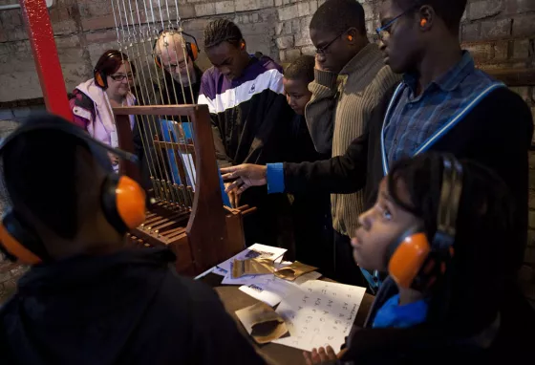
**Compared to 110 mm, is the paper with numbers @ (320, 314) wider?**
yes

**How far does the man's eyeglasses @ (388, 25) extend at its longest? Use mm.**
The longest side of the man's eyeglasses @ (388, 25) is approximately 116 mm.

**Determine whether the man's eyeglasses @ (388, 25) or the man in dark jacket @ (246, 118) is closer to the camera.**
Looking at the man's eyeglasses @ (388, 25) and the man in dark jacket @ (246, 118), what sits nearer the lens is the man's eyeglasses.

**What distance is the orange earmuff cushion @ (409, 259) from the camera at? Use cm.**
Along the camera's viewing axis, the orange earmuff cushion @ (409, 259) is 84.6 cm out.

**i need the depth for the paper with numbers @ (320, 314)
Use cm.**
Measured from the camera, the paper with numbers @ (320, 314) is 120.1 cm away.

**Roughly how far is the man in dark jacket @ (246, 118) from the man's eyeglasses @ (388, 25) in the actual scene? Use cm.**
Straight-line distance, the man in dark jacket @ (246, 118) to the man's eyeglasses @ (388, 25): 91.7 cm.

